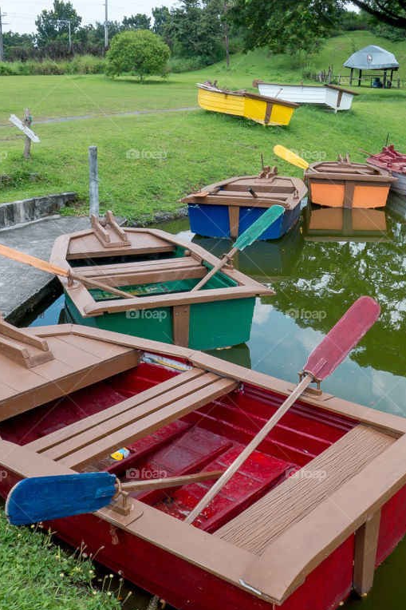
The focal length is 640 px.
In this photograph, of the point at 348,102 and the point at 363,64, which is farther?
the point at 363,64

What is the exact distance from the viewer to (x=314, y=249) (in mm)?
10856

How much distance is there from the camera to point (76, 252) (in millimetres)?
7574

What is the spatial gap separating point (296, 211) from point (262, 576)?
9573 millimetres

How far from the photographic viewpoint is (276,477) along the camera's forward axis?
419 cm

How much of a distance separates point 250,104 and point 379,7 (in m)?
13.4

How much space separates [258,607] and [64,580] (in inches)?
39.8

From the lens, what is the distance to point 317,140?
19.3m

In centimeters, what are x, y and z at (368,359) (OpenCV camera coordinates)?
(171, 56, 655)

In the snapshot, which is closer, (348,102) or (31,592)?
(31,592)

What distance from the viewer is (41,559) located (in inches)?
132

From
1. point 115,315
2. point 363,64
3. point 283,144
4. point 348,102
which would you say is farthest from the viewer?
point 363,64

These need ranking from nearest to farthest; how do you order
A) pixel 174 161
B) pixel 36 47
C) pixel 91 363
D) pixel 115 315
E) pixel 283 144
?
pixel 91 363
pixel 115 315
pixel 174 161
pixel 283 144
pixel 36 47

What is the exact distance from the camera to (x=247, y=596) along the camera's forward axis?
2.83 metres

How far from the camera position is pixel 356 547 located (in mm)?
3370

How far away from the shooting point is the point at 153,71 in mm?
35170

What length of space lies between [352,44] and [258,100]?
114 ft

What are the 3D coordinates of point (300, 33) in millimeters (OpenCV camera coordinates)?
(3838, -10715, 24673)

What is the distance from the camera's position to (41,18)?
67444 mm

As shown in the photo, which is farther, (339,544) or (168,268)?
(168,268)

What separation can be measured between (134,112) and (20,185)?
9.76m

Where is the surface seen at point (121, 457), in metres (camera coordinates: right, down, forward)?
(-0.55, 1.03, 4.49)

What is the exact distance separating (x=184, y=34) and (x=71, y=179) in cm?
3896
